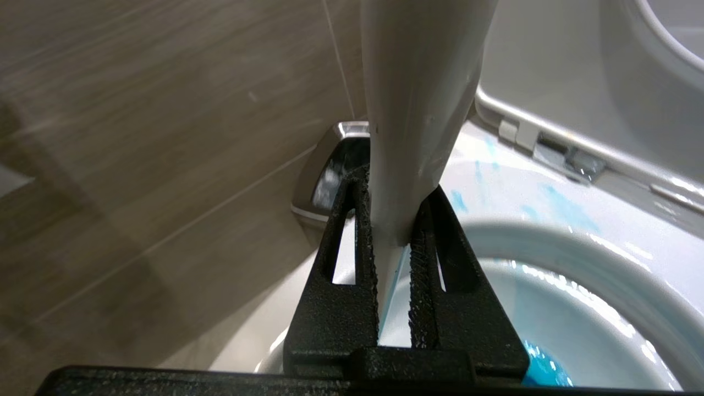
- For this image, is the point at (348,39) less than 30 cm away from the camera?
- No.
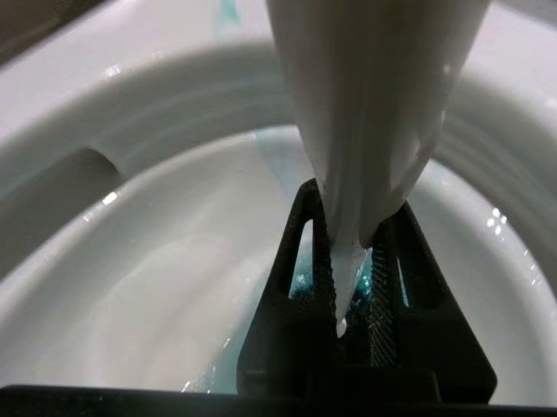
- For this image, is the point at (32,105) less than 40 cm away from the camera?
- Yes.
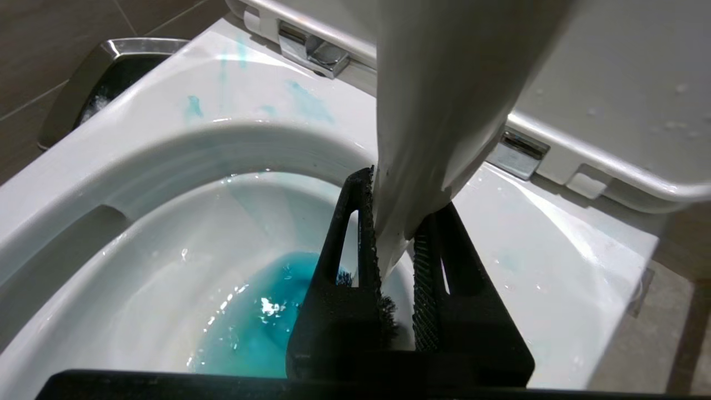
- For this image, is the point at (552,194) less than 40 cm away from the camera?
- Yes.
